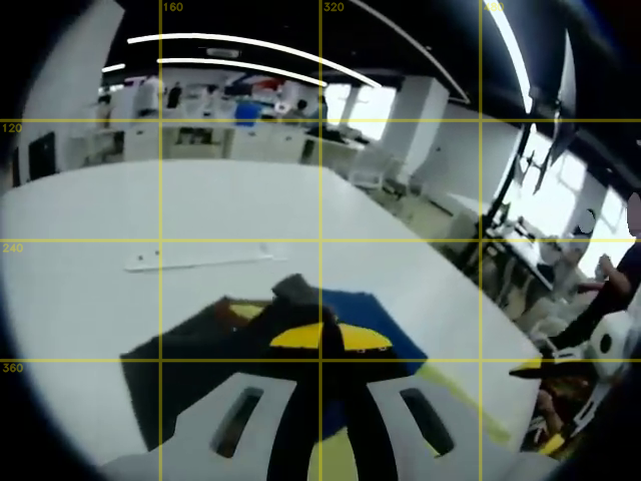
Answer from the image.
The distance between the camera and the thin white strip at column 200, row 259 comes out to 30.3 cm.
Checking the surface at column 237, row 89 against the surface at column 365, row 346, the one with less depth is the surface at column 365, row 346.
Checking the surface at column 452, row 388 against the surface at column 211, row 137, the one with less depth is the surface at column 452, row 388.
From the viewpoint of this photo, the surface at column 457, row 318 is 34.9 cm away.
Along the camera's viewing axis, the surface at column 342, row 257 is 42.3 cm out.
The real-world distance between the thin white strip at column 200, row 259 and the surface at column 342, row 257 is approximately 26.5 cm.
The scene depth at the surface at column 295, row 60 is 415.1 cm.
